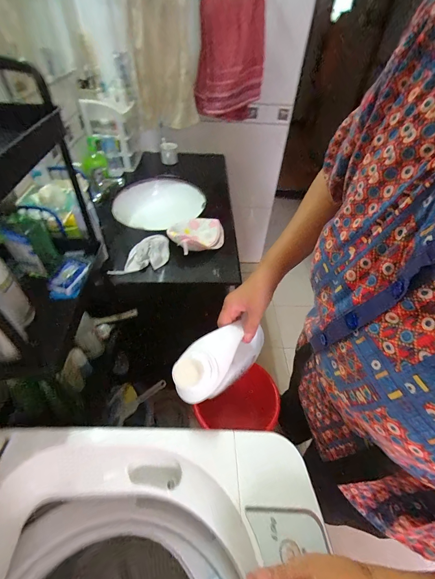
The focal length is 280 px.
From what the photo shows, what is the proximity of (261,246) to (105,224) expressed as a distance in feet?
3.251

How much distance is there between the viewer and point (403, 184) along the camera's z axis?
0.217m

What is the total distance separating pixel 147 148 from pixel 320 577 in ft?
5.272

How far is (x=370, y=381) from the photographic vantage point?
24.0cm

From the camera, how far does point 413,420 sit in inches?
8.24

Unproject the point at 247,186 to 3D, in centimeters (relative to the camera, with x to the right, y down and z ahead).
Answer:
(16.9, -58.6, 157.5)

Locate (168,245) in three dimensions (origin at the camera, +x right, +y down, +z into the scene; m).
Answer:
(-0.150, -0.136, 0.852)

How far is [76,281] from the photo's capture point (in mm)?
587

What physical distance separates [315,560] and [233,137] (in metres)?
1.563

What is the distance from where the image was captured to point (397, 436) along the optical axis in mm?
223

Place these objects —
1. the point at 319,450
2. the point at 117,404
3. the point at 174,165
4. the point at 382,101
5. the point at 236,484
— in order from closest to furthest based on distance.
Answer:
the point at 382,101 → the point at 236,484 → the point at 319,450 → the point at 117,404 → the point at 174,165

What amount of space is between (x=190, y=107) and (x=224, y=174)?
1.257 feet

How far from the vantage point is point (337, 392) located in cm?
29.1

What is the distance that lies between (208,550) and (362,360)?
330 millimetres

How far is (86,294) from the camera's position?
0.754 meters

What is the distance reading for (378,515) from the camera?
1.327 feet

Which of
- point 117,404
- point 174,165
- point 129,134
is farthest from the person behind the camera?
point 174,165

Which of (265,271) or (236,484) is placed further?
(265,271)

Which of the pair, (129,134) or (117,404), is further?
(129,134)

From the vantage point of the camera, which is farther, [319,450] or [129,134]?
[129,134]

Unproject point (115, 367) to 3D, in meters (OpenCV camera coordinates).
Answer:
(-0.354, 0.271, 0.963)

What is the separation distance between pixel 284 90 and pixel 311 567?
1479 mm

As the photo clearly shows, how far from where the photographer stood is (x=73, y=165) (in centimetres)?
88.1
